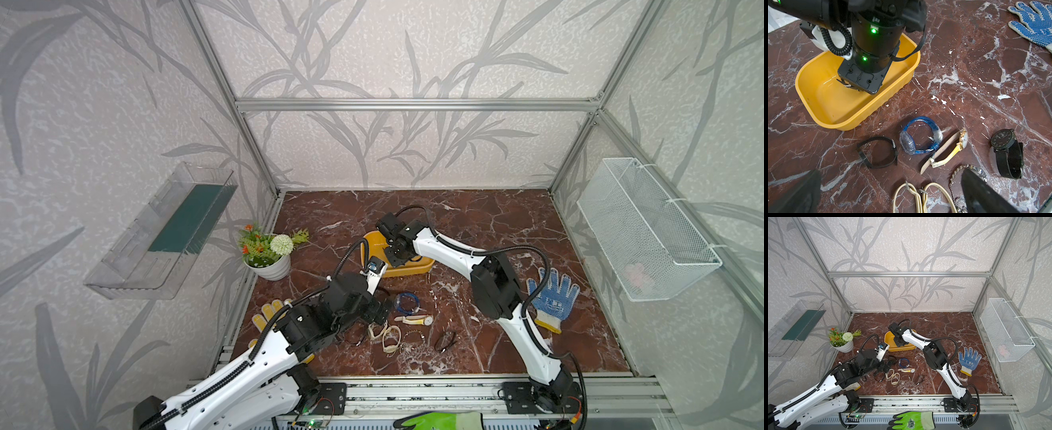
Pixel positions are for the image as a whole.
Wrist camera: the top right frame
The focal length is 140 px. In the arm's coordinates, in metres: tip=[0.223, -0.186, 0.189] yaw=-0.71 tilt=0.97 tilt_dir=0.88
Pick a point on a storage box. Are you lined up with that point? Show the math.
Storage box: pixel (842, 126)
Where the gripper would land if lowered straight down: (895, 178)
Offset right in the image ≈ -0.087 m
Offset up in the image ≈ 0.072 m
Image right, in the arm's axes = (cos(yaw), sin(yaw)) = (cos(-0.71), sin(-0.71)) = (0.758, -0.652)
Image up, in the arm's axes = (-sin(yaw), cos(yaw)) = (0.652, 0.758)
Move = offset right × image right + offset up × image up = -0.087 × (0.758, -0.652) + 0.072 × (0.652, 0.758) = (-0.019, 0.111) m
Target = tip + move = (0.223, -0.186) + (-0.019, 0.111) = (0.204, -0.075) m
Length of the move = √((-0.019)² + 0.111²) = 0.113 m
Lined up (within 0.02 m)? 0.113 ≥ 0.02, so no
